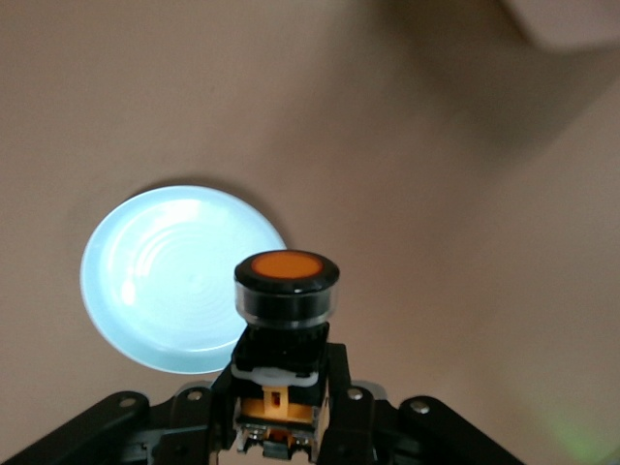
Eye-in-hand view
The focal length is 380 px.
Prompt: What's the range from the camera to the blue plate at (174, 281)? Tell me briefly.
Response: About 35.2 centimeters from the camera.

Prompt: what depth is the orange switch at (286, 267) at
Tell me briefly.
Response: 12.8 centimeters, roughly.

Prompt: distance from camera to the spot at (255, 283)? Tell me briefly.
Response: Somewhere near 11.5 centimeters.

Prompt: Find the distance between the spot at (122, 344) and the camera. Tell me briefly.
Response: I'd say 35.1 centimeters.

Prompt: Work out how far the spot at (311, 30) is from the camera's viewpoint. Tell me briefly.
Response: Around 31.2 centimeters.

